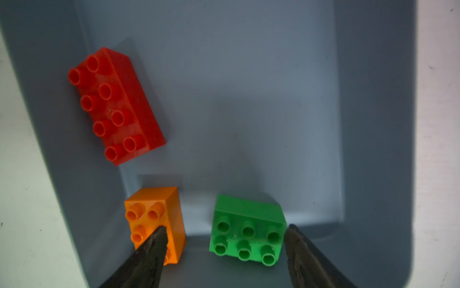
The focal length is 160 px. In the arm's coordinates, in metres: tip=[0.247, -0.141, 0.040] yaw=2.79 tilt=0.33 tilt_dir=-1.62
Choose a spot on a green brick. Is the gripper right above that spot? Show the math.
Green brick: pixel (250, 224)
Going straight down, the gripper lands at: (229, 222)
Error right in the picture ≈ 0.013 m
Error up in the picture ≈ -0.001 m
Picture right, in the arm's axes = (cos(yaw), sin(yaw)) = (cos(2.79), sin(2.79)) = (-0.939, 0.344)
Picture up, in the arm's axes = (-sin(yaw), cos(yaw)) = (-0.344, -0.939)
Move = error right × picture right + error up × picture up = 0.013 × (-0.939, 0.344) + (-0.001) × (-0.344, -0.939) = (-0.012, 0.005) m
Goal = tip + move = (0.247, -0.141) + (-0.012, 0.005) = (0.235, -0.136) m
Length of the move = √((-0.012)² + 0.005²) = 0.013 m
Lined up (within 0.02 m)? 0.013 < 0.02, so yes
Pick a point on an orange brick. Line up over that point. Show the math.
Orange brick: pixel (152, 207)
Going straight down, the gripper lands at: (229, 222)
Error right in the picture ≈ -0.051 m
Error up in the picture ≈ 0.007 m
Picture right, in the arm's axes = (cos(yaw), sin(yaw)) = (cos(2.79), sin(2.79)) = (-0.939, 0.344)
Picture up, in the arm's axes = (-sin(yaw), cos(yaw)) = (-0.344, -0.939)
Move = error right × picture right + error up × picture up = -0.051 × (-0.939, 0.344) + 0.007 × (-0.344, -0.939) = (0.045, -0.024) m
Goal = tip + move = (0.247, -0.141) + (0.045, -0.024) = (0.292, -0.165) m
Length of the move = √(0.045² + (-0.024)²) = 0.051 m
Lined up before moving (within 0.02 m)? 0.051 ≥ 0.02, so no
